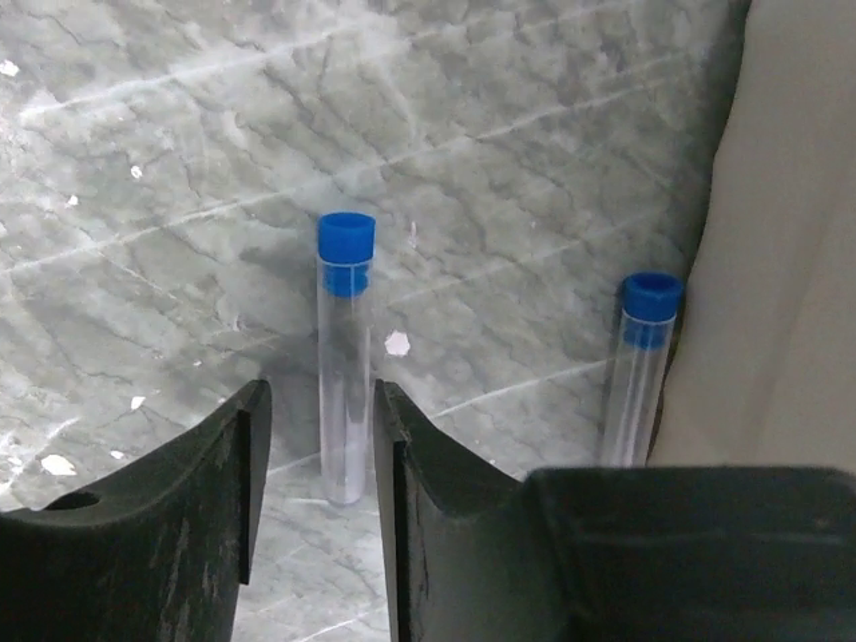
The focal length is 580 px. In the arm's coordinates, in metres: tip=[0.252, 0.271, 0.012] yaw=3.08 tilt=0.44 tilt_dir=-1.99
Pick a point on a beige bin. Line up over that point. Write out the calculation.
Beige bin: pixel (784, 377)
Where the gripper would land: (320, 386)
Error right in the image: about 0.093 m
Error up in the image: about 0.019 m
Image right, in the arm's axes = (cos(yaw), sin(yaw)) = (cos(3.08), sin(3.08)) = (-0.998, 0.062)
Image up, in the arm's axes = (-sin(yaw), cos(yaw)) = (-0.062, -0.998)
Move = error right * image right + error up * image up = 0.093 * (-0.998, 0.062) + 0.019 * (-0.062, -0.998) = (-0.094, -0.013) m
Target = tip + move = (0.252, 0.271) + (-0.094, -0.013) = (0.158, 0.258) m
Distance to move = sqrt((-0.094)^2 + (-0.013)^2) = 0.095 m
Lined up to begin with (within 0.02 m)? 0.095 >= 0.02, so no
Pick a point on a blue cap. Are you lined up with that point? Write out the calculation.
Blue cap: pixel (347, 228)
Where the gripper would land: (320, 386)
Error right in the image: about 0.006 m
Error up in the image: about 0.044 m
Image right, in the arm's axes = (cos(yaw), sin(yaw)) = (cos(3.08), sin(3.08)) = (-0.998, 0.062)
Image up, in the arm's axes = (-sin(yaw), cos(yaw)) = (-0.062, -0.998)
Move = error right * image right + error up * image up = 0.006 * (-0.998, 0.062) + 0.044 * (-0.062, -0.998) = (-0.009, -0.044) m
Target = tip + move = (0.252, 0.271) + (-0.009, -0.044) = (0.243, 0.227) m
Distance to move = sqrt((-0.009)^2 + (-0.044)^2) = 0.045 m
Lined up (within 0.02 m)? 0.045 >= 0.02, so no
